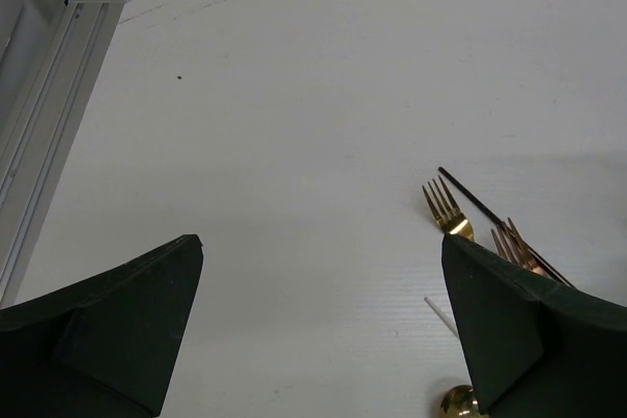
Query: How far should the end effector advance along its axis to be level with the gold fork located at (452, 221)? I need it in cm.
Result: 10.9 cm.
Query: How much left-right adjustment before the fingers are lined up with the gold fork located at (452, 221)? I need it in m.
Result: 0.101 m right.
